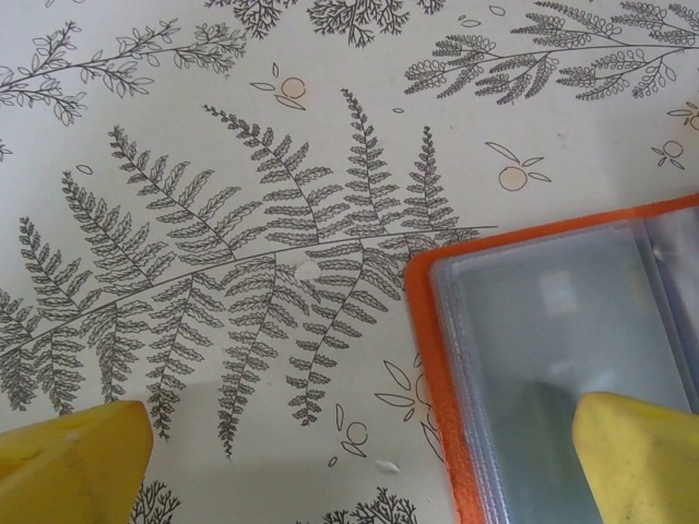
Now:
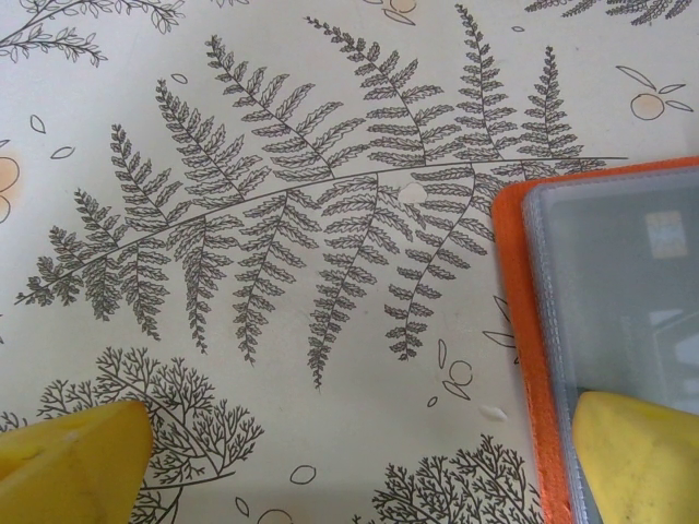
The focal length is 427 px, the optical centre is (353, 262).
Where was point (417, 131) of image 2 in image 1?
[310, 211]
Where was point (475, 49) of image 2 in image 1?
[361, 131]
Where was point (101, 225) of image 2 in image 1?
[13, 317]
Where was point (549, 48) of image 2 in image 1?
[427, 128]
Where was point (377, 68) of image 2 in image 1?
[271, 152]
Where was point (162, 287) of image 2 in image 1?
[77, 374]
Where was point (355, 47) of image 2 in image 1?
[250, 133]
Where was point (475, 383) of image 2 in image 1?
[370, 441]
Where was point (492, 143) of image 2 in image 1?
[378, 219]
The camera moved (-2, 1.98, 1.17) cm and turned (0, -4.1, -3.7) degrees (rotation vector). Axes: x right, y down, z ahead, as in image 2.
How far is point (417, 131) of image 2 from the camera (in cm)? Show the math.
In image 1: (310, 211)
Lens distortion: small
Without the rotation = (310, 211) rotated by (0, 4.1, 3.7) degrees = (344, 210)
Disparity in y = 210 - 131 = 79 px
Pixels from centre = 210 - 262 = -52 px
Depth = (focal length × move down - pixels from centre × move ahead) / disparity = (427 × 1.98 - (-52) × 1.17) / 79 = (845.46 - (-60.84)) / 79 = 906.3 / 79 = 11.5 cm
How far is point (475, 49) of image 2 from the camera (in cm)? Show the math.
In image 1: (361, 131)
Lens distortion: small
Without the rotation = (361, 131) rotated by (0, 4.1, 3.7) degrees = (400, 132)
Disparity in y = 132 - 49 = 83 px
Pixels from centre = 132 - 262 = -130 px
Depth = (focal length × move down - pixels from centre × move ahead) / disparity = (427 × 1.98 - (-130) × 1.17) / 83 = (845.46 - (-152.1)) / 83 = 997.56 / 83 = 12.0 cm
